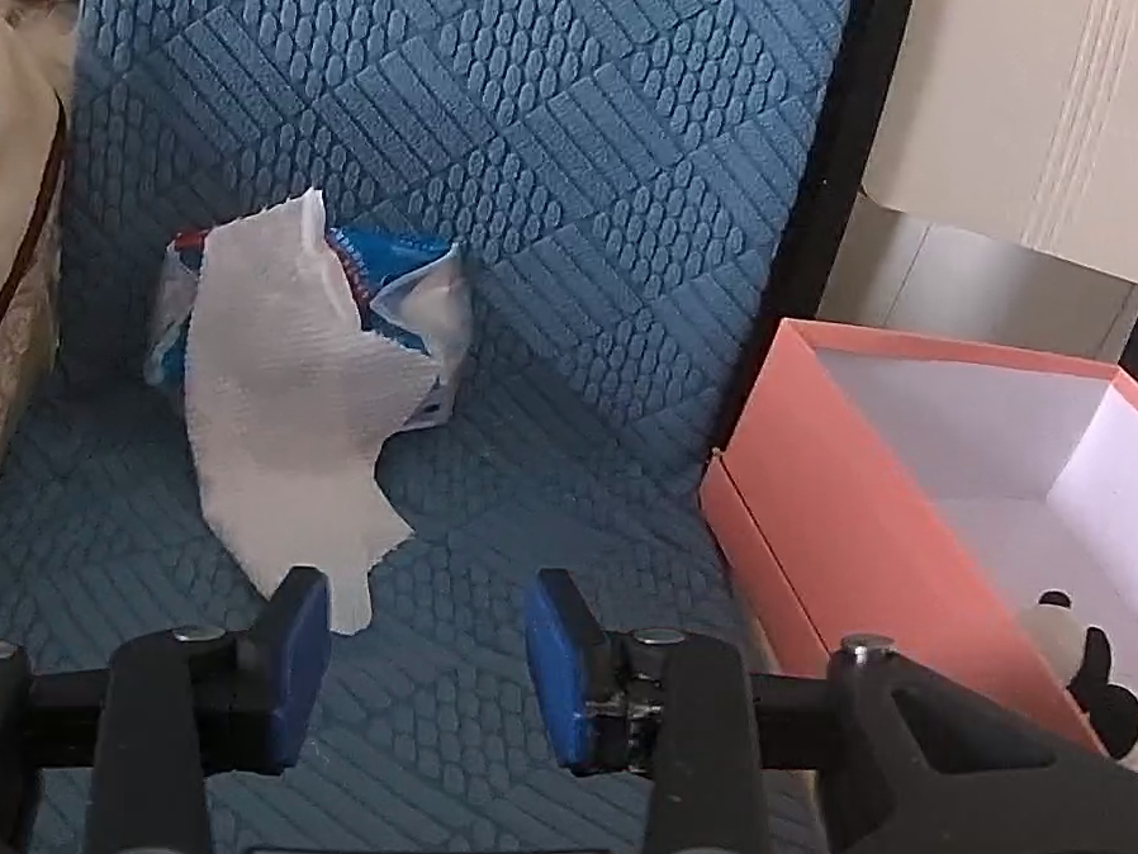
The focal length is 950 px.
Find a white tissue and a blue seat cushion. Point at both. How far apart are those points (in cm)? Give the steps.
White tissue: at (293, 397), depth ≈ 42.2 cm
Blue seat cushion: at (534, 539), depth ≈ 45.6 cm
Difference in the image plane ≈ 13.1 cm
Depth difference = 45.6 - 42.2 = 3.4 cm
Total distance = sqrt(difference in the image plane^2 + depth difference^2) = sqrt(13.1^2 + 3.4^2) = 13.5 cm
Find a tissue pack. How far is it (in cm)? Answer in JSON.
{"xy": [420, 302], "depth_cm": 46.5}
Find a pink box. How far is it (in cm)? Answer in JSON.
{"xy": [850, 513], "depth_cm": 38.1}
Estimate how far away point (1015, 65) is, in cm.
41.8
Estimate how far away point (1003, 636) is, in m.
0.283
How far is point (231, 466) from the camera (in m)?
0.423
